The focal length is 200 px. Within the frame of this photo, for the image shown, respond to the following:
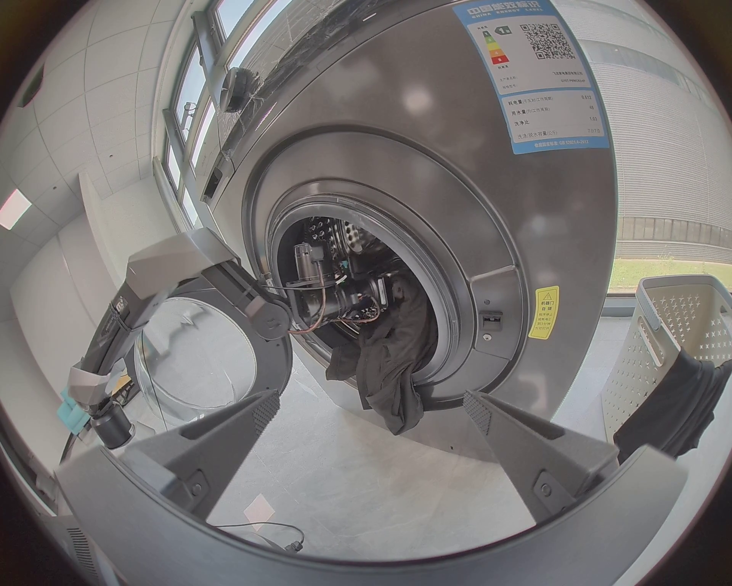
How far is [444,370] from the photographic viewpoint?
24.3 centimetres

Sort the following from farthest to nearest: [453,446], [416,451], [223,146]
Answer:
[416,451], [453,446], [223,146]

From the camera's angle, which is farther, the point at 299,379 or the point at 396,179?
the point at 299,379

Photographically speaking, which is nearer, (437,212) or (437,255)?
(437,212)

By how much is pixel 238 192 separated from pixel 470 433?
0.58m

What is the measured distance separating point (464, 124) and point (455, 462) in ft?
2.10

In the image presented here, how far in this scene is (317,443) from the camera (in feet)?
1.84

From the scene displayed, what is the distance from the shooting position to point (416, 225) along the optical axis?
0.16 meters

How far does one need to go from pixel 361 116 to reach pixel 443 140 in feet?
0.21

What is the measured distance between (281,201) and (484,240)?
0.763 feet

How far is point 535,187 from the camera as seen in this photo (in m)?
0.09

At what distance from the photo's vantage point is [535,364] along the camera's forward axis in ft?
0.51

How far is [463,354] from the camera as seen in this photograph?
0.695ft

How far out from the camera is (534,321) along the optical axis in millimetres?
137

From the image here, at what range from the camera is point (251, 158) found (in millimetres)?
200

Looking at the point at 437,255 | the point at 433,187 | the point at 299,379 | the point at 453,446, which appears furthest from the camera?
the point at 299,379

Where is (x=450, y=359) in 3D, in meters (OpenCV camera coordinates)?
(0.104, 0.082, 0.225)

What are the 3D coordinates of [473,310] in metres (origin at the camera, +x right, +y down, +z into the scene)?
(0.103, 0.017, 0.176)

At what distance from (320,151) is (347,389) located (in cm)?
49.1

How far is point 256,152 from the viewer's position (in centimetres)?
19.1

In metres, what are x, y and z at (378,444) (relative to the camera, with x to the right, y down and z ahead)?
(0.037, 0.455, 0.504)

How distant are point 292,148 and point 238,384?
1.450 ft
